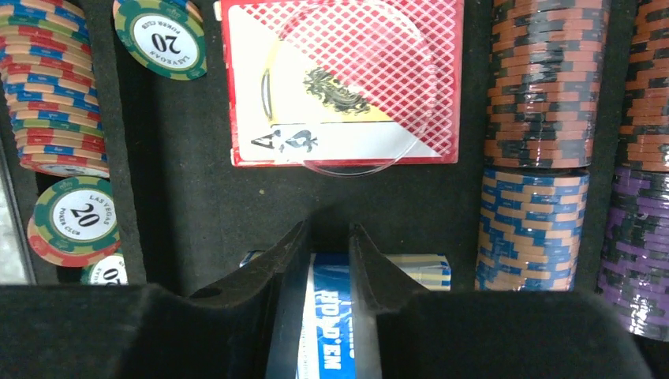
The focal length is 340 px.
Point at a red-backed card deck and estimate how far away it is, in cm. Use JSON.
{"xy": [348, 79], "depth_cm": 12.5}
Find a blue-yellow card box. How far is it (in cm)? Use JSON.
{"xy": [325, 324], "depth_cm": 14.9}
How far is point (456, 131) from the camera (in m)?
0.130
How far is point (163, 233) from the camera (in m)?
0.178
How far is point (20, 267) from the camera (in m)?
0.170
